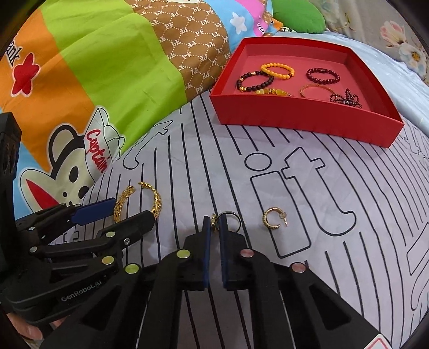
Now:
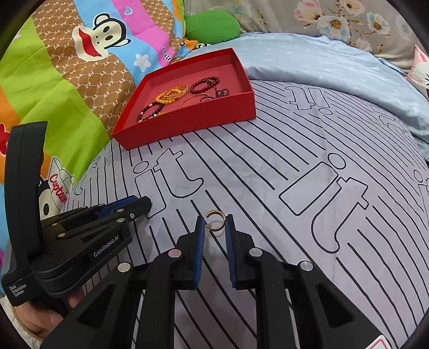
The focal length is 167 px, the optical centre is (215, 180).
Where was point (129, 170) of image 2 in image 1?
[236, 160]
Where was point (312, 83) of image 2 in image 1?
[414, 122]
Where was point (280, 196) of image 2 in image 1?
[407, 254]
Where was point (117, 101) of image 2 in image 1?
[206, 56]
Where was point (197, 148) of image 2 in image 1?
[341, 164]
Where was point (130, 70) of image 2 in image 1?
[226, 27]
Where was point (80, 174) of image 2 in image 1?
[135, 138]
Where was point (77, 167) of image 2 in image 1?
[133, 127]
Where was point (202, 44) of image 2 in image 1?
[287, 28]
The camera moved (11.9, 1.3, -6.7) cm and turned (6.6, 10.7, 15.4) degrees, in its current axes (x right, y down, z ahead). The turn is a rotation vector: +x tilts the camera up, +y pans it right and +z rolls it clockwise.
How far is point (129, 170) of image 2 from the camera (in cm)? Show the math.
In image 1: (236, 160)
Lens distortion: too large to triangulate
Depth ≈ 23.3 cm
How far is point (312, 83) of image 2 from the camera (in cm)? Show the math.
In image 1: (414, 122)
Lens distortion: too large to triangulate
Depth ≈ 27.4 cm
